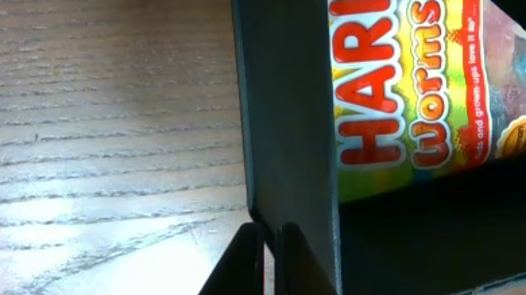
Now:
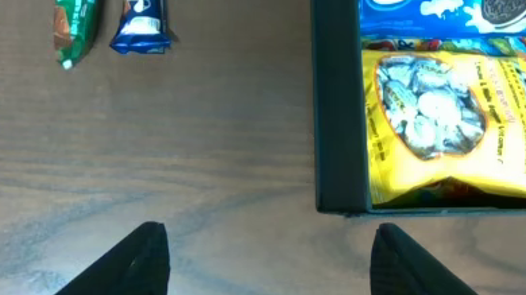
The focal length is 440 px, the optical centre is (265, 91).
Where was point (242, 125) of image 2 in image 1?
[94, 133]
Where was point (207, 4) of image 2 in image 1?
out of view
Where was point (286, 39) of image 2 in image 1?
out of view
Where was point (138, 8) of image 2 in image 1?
out of view
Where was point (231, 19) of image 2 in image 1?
out of view
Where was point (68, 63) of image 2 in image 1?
out of view
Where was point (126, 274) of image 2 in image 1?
on the gripper
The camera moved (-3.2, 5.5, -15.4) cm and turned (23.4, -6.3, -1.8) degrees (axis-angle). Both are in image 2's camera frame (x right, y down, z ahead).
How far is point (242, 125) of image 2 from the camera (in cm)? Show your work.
Same point in image 1: (94, 133)
Lens distortion: small
Corrected for the turn = (94, 133) rotated by (-23.4, 6.3, 1.8) degrees = (126, 322)
Disparity in y = 322 - 125 = 197 px
Pixels from centre = 322 - 91 = 231 px
Depth = (focal length * move down - pixels from centre * move ahead) / disparity = (440 * 5.5 - 231 * (-15.4)) / 197 = (2420 - (-3557.4)) / 197 = 5977.4 / 197 = 30.3 cm
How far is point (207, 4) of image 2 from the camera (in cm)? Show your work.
Same point in image 1: out of view, so can't triangulate
Estimated depth ≈ 32.1 cm
